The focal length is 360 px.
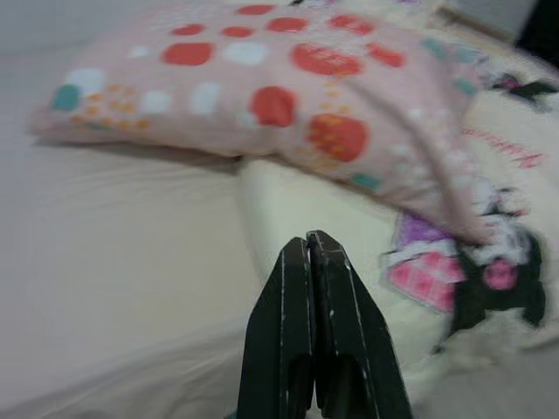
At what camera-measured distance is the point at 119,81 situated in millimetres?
500

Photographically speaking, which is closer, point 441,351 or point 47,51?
point 441,351

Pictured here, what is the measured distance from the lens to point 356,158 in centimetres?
43.5

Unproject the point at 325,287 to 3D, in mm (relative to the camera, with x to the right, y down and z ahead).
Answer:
(9, 16, 78)

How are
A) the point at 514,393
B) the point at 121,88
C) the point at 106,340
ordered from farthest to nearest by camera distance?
the point at 514,393 > the point at 121,88 > the point at 106,340

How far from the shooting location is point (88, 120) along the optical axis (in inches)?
20.12

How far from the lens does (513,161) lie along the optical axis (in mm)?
565

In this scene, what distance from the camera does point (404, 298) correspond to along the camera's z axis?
1.332 ft

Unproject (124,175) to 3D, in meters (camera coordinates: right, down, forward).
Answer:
(-0.239, -0.055, 0.540)

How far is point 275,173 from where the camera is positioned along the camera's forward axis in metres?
0.48

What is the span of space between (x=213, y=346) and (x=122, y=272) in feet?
0.48

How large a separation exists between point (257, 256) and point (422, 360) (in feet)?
0.75

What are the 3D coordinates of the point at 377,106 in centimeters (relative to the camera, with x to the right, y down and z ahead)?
(11.0, -12.3, 42.3)

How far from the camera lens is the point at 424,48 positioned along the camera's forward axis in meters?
0.54

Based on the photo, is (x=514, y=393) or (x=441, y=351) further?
(x=514, y=393)

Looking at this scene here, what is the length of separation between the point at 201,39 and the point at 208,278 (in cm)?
33.4

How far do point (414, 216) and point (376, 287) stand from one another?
0.11 m

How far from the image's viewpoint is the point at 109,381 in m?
0.38

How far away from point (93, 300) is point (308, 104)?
0.34m

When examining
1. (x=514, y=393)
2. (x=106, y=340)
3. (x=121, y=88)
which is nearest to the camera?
(x=106, y=340)

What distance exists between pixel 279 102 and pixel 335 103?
0.07m

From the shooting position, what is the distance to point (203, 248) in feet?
1.51
